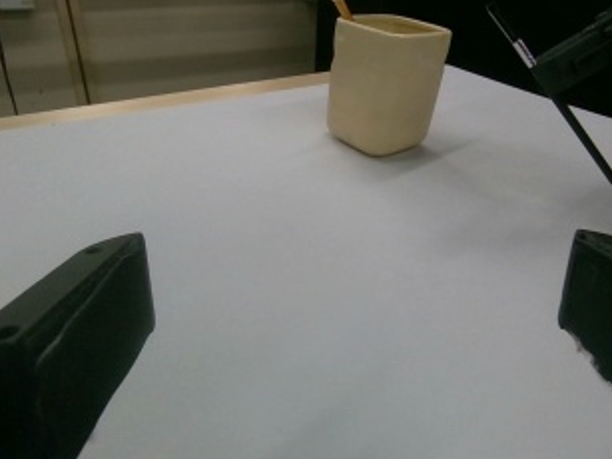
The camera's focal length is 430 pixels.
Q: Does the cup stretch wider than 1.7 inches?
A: yes
